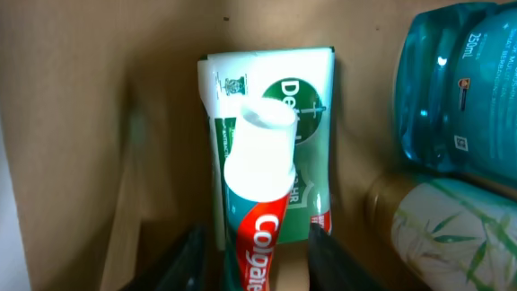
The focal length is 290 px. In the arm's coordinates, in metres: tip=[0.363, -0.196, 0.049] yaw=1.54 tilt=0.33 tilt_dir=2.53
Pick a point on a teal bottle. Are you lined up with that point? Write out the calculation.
Teal bottle: pixel (469, 105)
Where the gripper would land: (256, 236)
Gap right in the image ≈ 0.084 m
Gap up in the image ≈ 0.043 m
Image right, in the arm's axes = (cos(yaw), sin(yaw)) = (cos(1.54), sin(1.54)) = (0.031, 1.000)
Image up, in the arm's axes = (-sin(yaw), cos(yaw)) = (-1.000, 0.031)
Move = gap right × image right + gap up × image up = 0.084 × (0.031, 1.000) + 0.043 × (-1.000, 0.031) = (-0.040, 0.085) m
Target = tip + move = (0.363, -0.196) + (-0.040, 0.085) = (0.323, -0.111) m
Distance to move = √((-0.040)² + 0.085²) = 0.094 m
Lined up (within 0.02 m)? 0.094 ≥ 0.02, so no
